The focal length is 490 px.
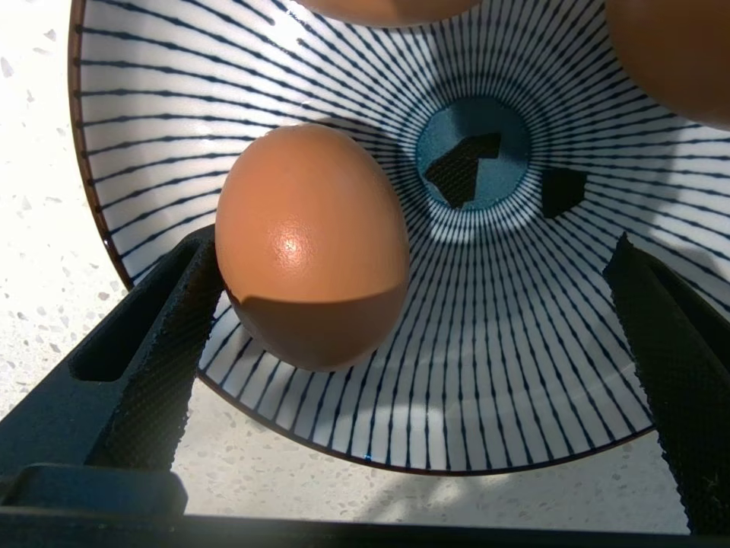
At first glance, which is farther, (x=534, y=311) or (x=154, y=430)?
(x=534, y=311)

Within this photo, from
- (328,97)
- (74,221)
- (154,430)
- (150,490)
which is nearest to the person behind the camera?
(150,490)

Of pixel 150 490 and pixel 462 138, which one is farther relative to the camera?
pixel 462 138

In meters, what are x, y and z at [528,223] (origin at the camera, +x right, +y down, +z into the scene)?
(0.047, -0.014, 0.139)

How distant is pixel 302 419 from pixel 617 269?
94 millimetres

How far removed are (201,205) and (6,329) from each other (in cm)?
9.1

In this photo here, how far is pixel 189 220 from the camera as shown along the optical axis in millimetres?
127

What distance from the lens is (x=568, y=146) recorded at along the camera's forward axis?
0.13m

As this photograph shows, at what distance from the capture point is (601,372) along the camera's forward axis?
0.476 feet

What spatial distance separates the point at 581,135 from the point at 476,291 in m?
0.05

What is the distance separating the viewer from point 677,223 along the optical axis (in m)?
0.13

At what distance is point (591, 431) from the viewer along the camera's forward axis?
144 millimetres

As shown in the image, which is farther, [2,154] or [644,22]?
[2,154]

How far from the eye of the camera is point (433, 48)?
0.391ft

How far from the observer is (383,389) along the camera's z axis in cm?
15.3

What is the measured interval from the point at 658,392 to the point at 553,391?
5.1 cm

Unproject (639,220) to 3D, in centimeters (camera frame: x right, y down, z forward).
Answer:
(7.7, -1.5, 13.5)

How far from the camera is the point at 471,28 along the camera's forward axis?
0.382 feet

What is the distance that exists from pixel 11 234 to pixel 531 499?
209mm

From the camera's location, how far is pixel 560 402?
0.483ft

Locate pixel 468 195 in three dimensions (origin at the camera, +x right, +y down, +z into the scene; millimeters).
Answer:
(29, -22, 135)

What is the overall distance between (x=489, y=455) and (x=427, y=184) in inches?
3.27

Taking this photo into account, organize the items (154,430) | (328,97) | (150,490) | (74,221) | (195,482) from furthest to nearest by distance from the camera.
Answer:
(195,482)
(74,221)
(328,97)
(154,430)
(150,490)
